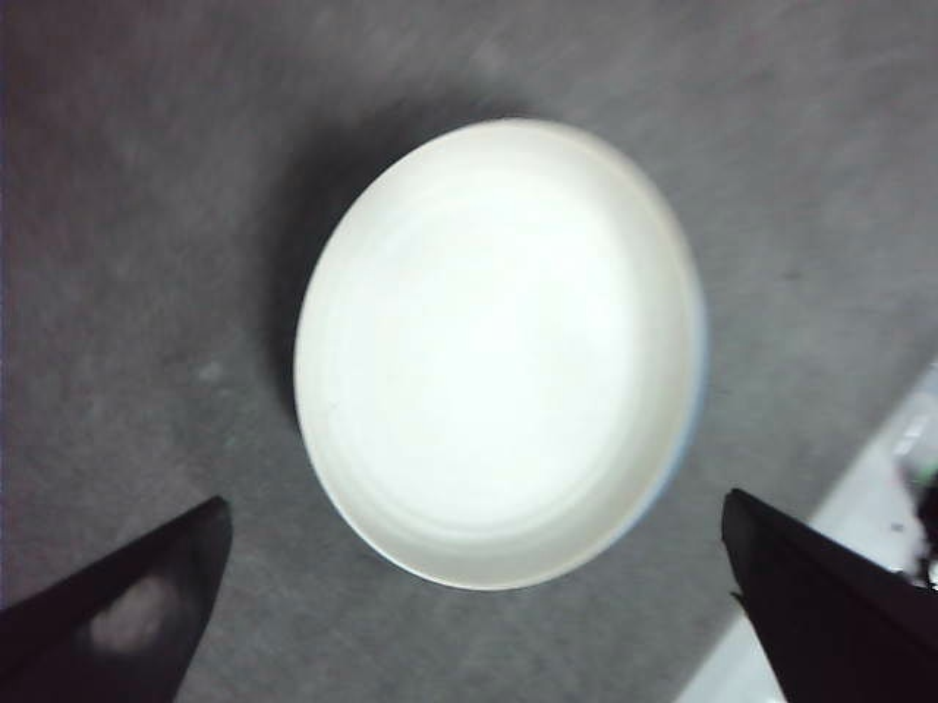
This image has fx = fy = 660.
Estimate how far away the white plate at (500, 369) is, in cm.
29.1
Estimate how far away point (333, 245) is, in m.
0.262
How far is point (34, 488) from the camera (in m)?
0.257
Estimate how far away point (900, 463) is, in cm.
43.4
